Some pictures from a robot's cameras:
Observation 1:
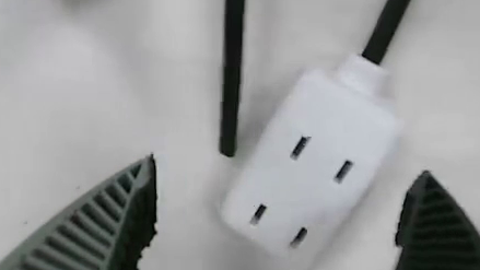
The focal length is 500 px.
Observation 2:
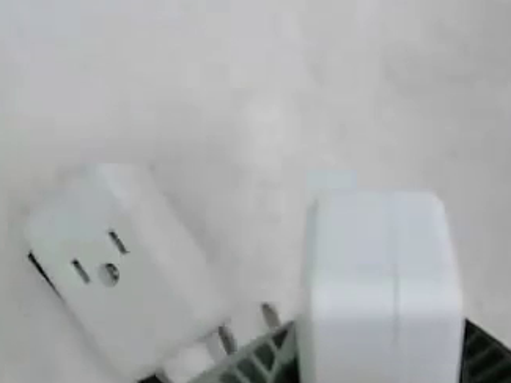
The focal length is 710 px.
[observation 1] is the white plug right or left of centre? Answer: Right.
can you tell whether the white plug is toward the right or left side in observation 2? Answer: Right.
